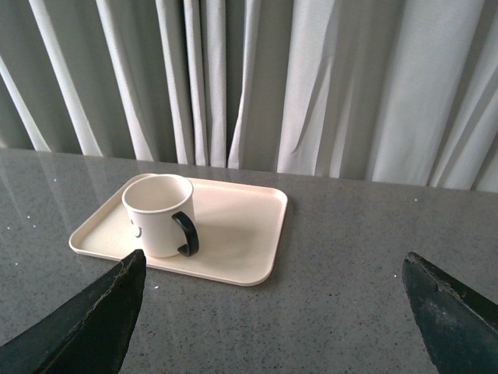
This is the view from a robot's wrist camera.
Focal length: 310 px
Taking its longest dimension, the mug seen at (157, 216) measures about 4.7 inches.
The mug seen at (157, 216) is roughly 3.2 inches across.
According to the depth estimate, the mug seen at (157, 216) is 15.1 inches from the camera.
